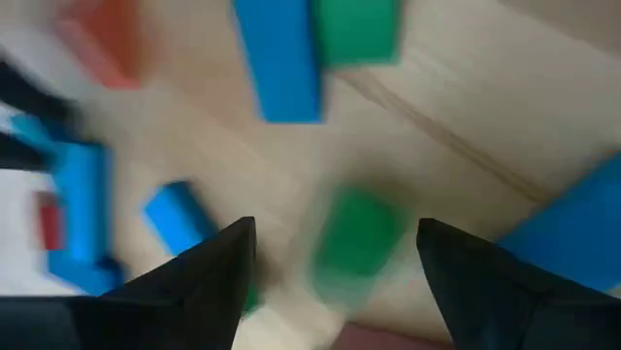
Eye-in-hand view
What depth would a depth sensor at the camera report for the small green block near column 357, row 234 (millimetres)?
119 mm
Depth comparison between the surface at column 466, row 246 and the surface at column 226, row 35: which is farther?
the surface at column 226, row 35
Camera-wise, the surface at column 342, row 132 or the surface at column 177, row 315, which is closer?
the surface at column 177, row 315
